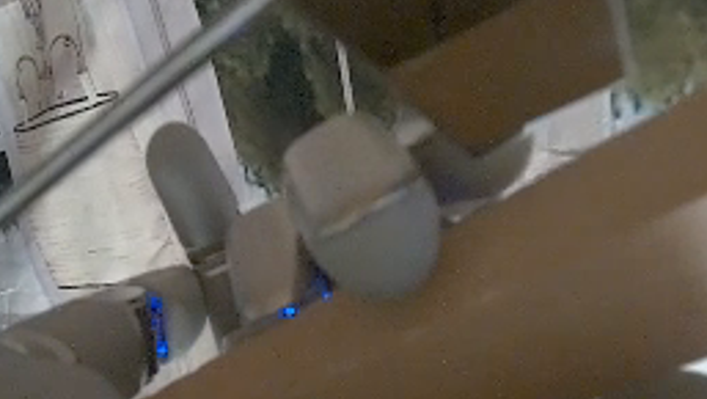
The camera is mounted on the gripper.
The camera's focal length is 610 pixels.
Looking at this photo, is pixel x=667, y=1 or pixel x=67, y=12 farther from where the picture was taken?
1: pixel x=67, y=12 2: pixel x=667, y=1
1
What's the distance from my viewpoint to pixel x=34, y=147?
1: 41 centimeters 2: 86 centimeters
1
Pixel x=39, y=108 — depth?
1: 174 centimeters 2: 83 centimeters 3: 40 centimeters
3
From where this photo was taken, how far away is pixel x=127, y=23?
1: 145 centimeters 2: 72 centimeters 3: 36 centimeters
3
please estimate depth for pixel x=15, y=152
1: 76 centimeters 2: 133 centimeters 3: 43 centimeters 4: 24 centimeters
3
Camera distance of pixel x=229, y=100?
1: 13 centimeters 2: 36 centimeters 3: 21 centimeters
2
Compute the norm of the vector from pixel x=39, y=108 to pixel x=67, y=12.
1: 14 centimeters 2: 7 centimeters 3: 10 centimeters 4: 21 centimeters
2
